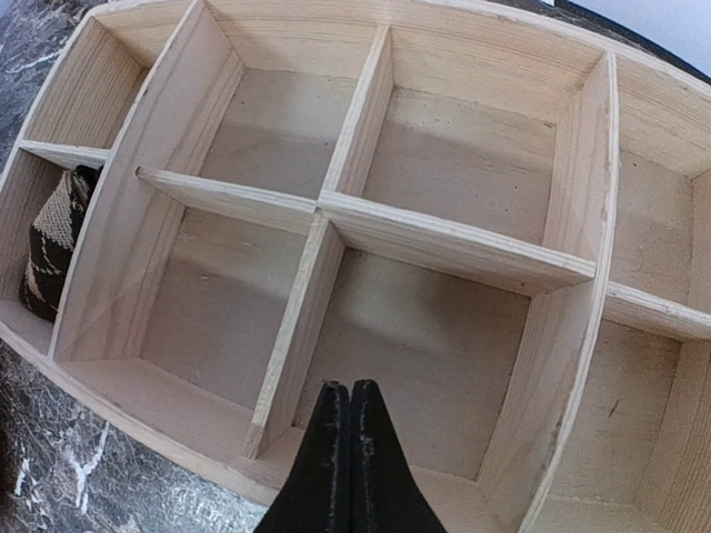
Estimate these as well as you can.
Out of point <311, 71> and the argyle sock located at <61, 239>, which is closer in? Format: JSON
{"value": "argyle sock located at <61, 239>"}
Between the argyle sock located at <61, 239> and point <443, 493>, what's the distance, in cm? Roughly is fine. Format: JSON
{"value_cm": 17}
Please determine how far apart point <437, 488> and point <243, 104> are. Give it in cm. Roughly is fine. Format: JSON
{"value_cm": 18}
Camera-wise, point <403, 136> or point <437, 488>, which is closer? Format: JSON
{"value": "point <437, 488>"}
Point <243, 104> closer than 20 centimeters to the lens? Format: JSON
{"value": true}
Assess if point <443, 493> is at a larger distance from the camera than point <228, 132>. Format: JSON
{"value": false}
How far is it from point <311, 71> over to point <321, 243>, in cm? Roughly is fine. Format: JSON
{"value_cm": 10}
